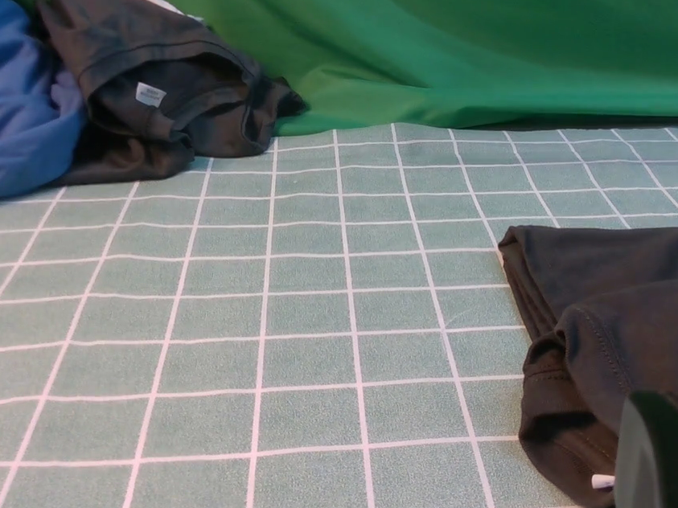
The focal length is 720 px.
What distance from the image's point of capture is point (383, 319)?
388 millimetres

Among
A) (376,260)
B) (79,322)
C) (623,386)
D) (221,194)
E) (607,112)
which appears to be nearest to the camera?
(623,386)

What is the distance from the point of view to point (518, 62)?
61.6 cm

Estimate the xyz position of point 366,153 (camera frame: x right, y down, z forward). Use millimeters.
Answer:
(21, -77, 559)

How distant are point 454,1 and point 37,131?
0.33 meters

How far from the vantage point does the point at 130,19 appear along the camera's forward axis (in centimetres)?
54.6

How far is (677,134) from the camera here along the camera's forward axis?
58.6 centimetres

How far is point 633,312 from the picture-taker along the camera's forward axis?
32.5cm

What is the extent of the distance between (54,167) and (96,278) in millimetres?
121

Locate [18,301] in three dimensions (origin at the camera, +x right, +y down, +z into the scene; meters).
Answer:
(-0.170, 0.025, 0.408)

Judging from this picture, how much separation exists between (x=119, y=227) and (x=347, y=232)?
0.14 metres

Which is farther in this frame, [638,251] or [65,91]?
[65,91]

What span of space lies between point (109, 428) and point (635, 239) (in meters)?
0.32

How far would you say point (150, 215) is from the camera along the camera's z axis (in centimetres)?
48.4

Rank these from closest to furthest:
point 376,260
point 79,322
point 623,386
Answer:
point 623,386
point 79,322
point 376,260

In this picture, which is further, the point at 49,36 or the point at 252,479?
the point at 49,36

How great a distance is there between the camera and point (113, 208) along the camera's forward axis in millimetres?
493

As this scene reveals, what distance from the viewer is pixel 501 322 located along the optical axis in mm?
383

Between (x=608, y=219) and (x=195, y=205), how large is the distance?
0.907ft

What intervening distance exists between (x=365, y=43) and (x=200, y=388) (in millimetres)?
359

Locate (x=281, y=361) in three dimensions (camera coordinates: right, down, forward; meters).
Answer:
(-0.028, 0.053, 0.361)

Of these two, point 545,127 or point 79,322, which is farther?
point 545,127

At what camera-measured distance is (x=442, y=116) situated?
593mm
